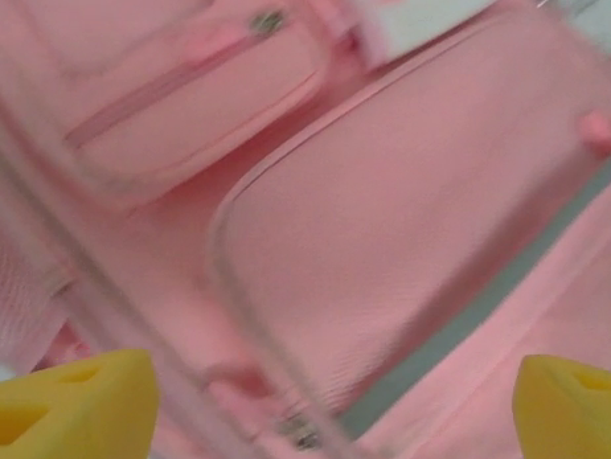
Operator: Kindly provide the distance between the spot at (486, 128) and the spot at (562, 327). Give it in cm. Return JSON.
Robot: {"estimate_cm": 9.0}
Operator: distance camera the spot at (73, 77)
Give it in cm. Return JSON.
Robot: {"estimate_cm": 19.8}
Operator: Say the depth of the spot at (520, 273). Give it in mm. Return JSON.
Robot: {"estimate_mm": 196}
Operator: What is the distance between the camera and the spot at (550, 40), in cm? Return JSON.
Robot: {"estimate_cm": 25.5}
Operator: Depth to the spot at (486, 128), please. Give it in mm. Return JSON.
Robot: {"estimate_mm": 224}
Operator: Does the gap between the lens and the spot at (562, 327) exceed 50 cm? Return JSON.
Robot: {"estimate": false}
